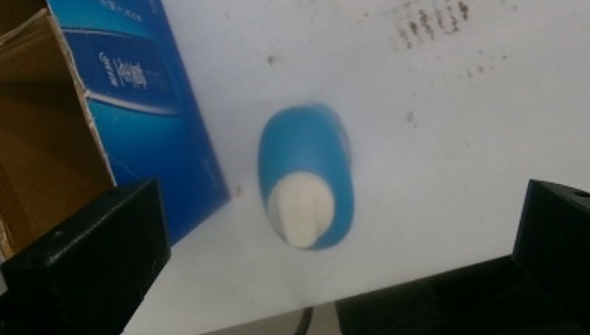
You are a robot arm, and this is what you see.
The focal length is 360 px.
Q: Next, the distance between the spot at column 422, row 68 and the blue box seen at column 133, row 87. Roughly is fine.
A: 247 millimeters
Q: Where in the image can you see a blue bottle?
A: column 307, row 176
